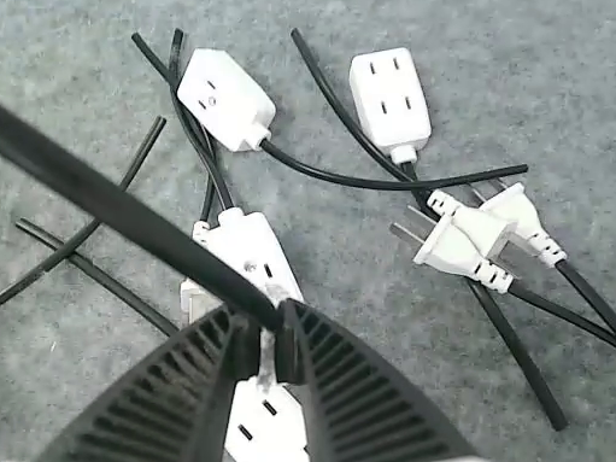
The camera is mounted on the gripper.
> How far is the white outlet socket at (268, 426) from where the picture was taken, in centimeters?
The estimated depth of the white outlet socket at (268, 426) from the camera is 19.8 centimeters.
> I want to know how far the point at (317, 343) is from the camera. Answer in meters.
The distance between the lens and the point at (317, 343) is 0.111 meters.
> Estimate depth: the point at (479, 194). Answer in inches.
From where the picture was taken, the point at (479, 194) is about 9.8 inches away.
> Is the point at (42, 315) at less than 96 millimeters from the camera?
no
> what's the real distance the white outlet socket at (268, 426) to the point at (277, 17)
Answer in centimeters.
The vector from the white outlet socket at (268, 426) to the point at (277, 17) has a length of 22.5 centimeters.
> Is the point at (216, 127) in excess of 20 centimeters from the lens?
yes
